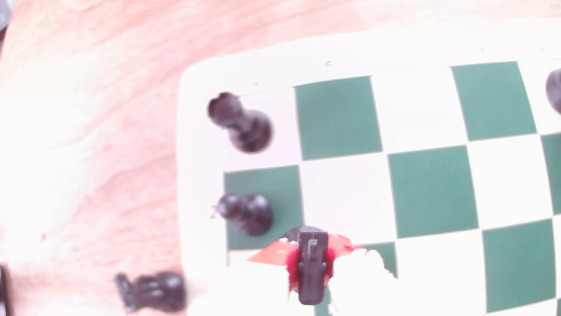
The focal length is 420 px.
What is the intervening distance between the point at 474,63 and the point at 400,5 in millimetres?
49

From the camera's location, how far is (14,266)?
0.23 metres

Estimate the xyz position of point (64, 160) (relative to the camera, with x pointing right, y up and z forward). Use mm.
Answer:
(-137, -1, 236)

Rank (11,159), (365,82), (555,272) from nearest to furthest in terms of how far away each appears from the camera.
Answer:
(555,272) → (365,82) → (11,159)

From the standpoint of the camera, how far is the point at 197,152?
0.20m

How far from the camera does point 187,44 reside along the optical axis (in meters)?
0.23

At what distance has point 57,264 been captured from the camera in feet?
0.72

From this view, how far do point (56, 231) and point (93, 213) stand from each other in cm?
3.6

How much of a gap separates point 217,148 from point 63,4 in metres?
0.21

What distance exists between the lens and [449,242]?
0.526ft

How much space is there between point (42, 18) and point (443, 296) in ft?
1.17

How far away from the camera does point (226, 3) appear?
0.738 feet

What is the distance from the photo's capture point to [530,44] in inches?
6.56

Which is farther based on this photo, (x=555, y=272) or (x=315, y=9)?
(x=315, y=9)

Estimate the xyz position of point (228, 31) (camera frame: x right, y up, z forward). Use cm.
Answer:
(-2.8, 6.9, 21.9)

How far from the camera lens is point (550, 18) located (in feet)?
0.55

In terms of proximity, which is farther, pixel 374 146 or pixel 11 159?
pixel 11 159

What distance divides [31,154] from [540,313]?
321 mm

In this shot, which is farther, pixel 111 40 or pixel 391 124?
pixel 111 40

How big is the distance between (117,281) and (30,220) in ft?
0.41

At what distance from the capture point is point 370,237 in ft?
0.56

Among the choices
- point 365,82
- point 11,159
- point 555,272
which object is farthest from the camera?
point 11,159

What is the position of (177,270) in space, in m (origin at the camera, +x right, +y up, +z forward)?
(-0.050, -0.055, 0.195)
